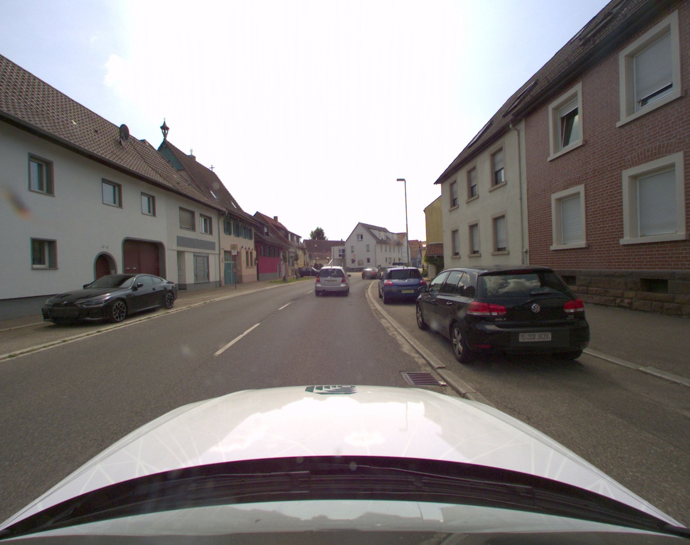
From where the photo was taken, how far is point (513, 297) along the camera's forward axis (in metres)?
4.42

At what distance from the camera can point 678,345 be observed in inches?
200

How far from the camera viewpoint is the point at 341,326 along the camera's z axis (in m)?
8.00

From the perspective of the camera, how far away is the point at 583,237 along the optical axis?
9.63m

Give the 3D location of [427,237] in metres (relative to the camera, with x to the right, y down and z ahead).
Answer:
(8.00, -3.44, 31.23)

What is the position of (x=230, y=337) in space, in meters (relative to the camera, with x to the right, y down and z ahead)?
(-2.59, 1.44, 6.76)

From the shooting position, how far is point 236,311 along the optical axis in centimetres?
1077

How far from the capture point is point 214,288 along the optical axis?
22536 millimetres

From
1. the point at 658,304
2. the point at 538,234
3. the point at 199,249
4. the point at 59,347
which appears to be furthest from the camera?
the point at 199,249

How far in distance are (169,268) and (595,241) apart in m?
19.0

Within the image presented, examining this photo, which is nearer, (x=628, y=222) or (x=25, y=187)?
(x=628, y=222)

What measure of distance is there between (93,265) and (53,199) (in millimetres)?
2838

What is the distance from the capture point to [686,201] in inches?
273

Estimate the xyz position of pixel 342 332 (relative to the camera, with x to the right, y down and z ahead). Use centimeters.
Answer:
(-10, 139, 730)

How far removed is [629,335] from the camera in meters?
5.75

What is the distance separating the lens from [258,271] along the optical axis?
33.2m

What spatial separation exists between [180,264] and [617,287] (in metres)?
20.5

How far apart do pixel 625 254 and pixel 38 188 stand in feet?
59.2

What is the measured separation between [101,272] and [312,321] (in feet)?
34.8

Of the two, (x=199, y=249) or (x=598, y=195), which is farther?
(x=199, y=249)

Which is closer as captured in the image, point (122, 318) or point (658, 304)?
point (658, 304)

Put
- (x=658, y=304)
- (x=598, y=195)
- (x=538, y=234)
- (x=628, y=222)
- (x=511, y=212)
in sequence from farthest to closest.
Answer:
(x=511, y=212)
(x=538, y=234)
(x=598, y=195)
(x=628, y=222)
(x=658, y=304)

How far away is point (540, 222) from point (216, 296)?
14.8 meters
